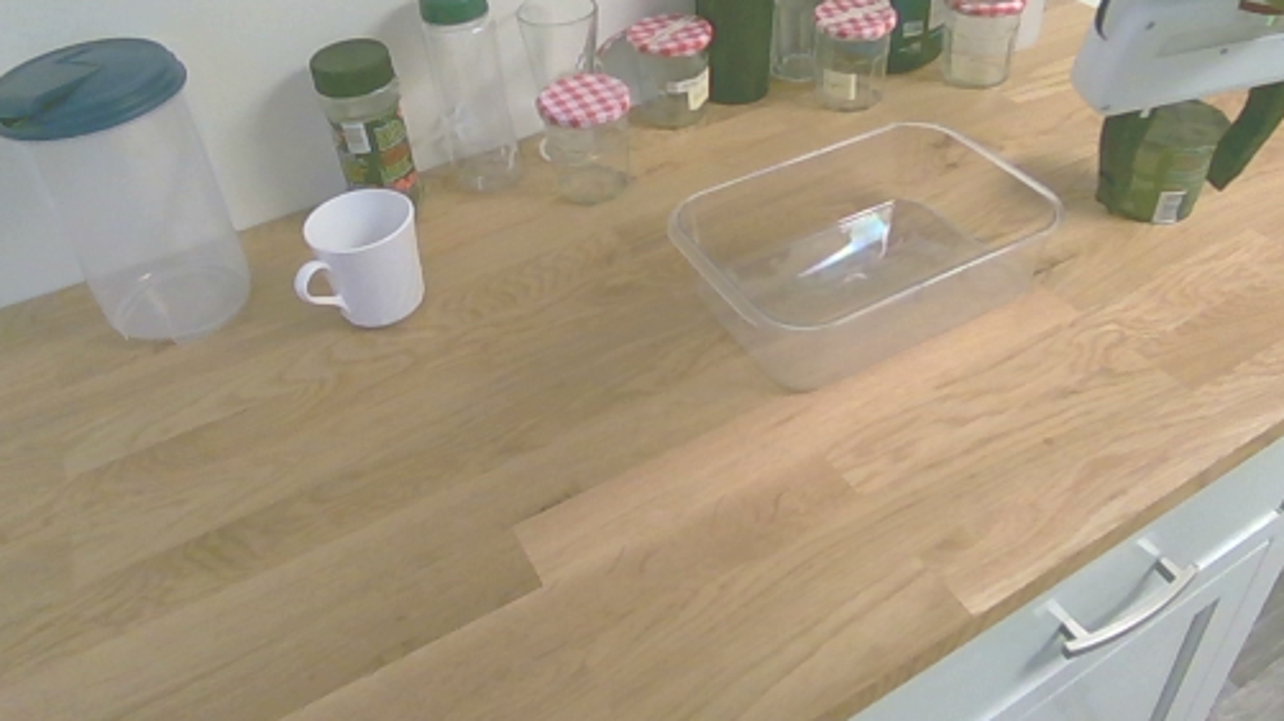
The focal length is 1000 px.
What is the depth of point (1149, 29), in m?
0.57
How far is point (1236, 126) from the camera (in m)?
0.68
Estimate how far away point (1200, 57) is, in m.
0.60
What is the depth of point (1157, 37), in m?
0.58
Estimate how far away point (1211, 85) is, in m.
0.61
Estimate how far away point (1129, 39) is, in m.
0.57
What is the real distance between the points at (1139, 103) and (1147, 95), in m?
0.007
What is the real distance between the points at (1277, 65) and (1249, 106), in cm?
5.6
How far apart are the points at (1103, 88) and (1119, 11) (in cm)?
4.6
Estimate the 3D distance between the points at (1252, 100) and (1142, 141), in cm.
8.9
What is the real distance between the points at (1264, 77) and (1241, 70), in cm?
2.2
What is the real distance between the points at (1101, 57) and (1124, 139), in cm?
8.2
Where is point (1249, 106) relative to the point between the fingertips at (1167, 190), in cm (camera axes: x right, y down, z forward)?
3.6, -5.4, -3.6
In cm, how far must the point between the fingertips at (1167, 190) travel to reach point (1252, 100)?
7.8
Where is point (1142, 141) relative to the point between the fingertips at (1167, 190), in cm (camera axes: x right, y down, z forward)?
-4.6, -2.8, -5.8
